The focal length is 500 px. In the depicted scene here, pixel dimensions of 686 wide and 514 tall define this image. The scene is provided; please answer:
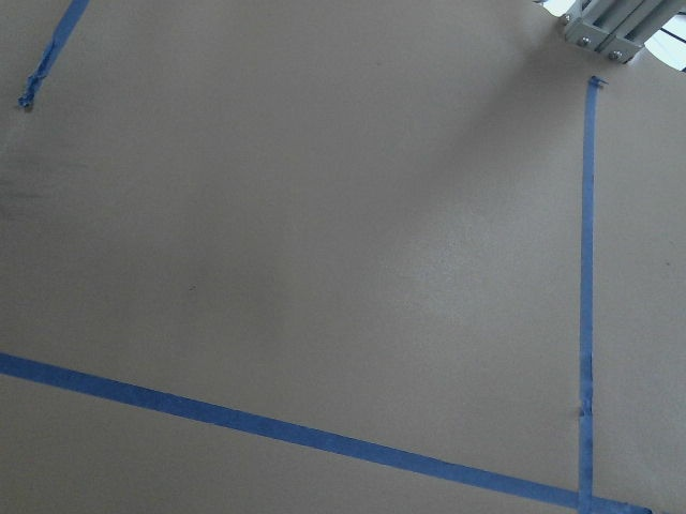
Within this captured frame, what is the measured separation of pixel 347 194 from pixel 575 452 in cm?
22.1

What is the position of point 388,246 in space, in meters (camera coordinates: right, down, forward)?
(0.030, -0.009, 0.333)

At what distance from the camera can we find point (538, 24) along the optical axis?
444mm

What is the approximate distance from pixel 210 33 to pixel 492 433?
331 millimetres

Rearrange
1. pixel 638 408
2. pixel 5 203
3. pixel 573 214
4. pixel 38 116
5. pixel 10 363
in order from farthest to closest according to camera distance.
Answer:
1. pixel 573 214
2. pixel 638 408
3. pixel 38 116
4. pixel 5 203
5. pixel 10 363

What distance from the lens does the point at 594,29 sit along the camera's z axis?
0.425 meters

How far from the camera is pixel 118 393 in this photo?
26.6 centimetres

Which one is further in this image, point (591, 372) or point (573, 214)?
point (573, 214)

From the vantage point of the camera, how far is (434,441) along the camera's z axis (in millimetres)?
296

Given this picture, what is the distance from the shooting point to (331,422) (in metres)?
0.286

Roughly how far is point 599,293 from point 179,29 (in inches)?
14.00

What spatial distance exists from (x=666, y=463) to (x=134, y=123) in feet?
1.352

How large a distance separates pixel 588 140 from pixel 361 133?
0.644 feet

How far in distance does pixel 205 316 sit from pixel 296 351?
0.187 feet

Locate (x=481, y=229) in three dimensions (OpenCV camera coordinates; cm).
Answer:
(9.9, -2.2, 35.6)

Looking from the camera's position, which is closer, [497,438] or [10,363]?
[10,363]

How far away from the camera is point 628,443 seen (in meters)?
0.325

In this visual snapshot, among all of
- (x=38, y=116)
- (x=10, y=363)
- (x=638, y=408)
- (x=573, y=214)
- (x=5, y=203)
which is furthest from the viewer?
(x=573, y=214)

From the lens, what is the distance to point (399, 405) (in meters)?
0.298

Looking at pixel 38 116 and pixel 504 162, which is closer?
pixel 38 116

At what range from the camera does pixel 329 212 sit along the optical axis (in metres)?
0.332

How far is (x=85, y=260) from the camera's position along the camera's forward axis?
0.933 ft

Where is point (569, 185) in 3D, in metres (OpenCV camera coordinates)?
(0.177, -0.058, 0.389)
